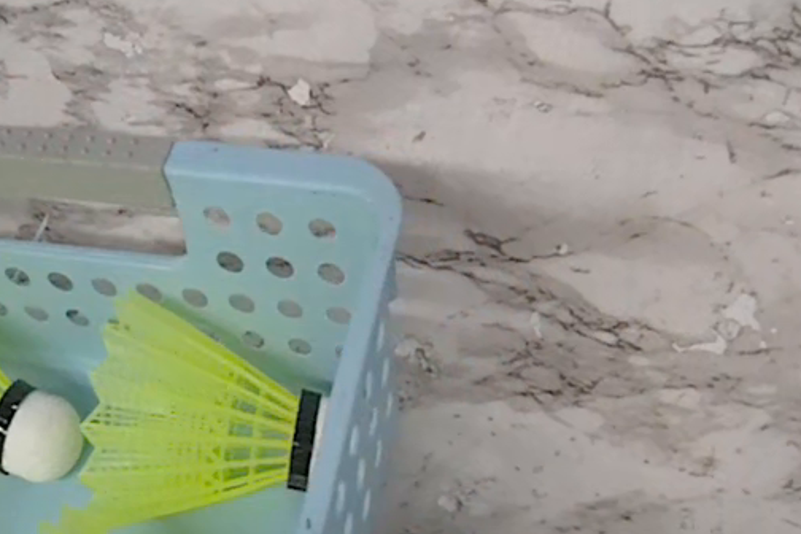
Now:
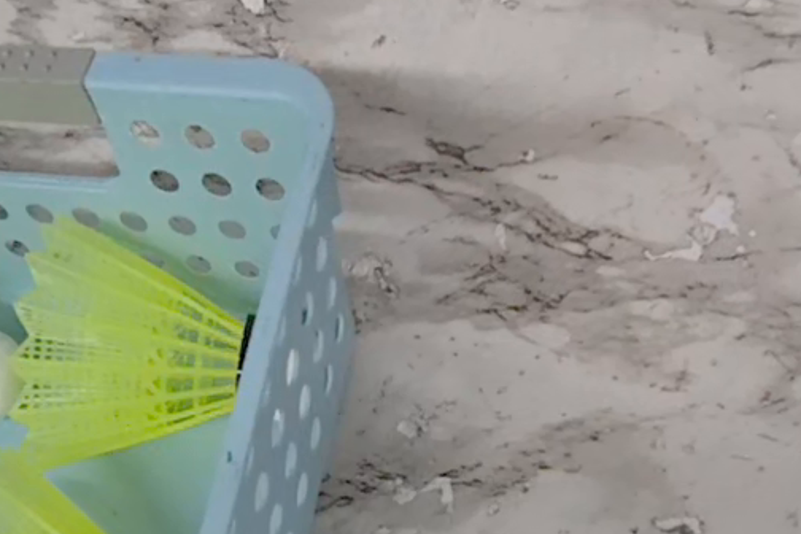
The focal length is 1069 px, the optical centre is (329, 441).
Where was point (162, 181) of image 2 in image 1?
[228, 263]
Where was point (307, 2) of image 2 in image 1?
[350, 97]
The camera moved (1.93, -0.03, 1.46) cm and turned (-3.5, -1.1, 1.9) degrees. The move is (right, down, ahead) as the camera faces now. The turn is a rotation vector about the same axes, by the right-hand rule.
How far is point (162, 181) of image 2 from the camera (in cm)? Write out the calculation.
In image 1: (228, 263)
Lens distortion: small, but non-square pixels can throw off triangulation
Estimated depth ≈ 27.6 cm
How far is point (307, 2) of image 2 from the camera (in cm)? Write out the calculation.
In image 1: (350, 97)
Lens distortion: small, but non-square pixels can throw off triangulation
Estimated depth ≈ 37.7 cm
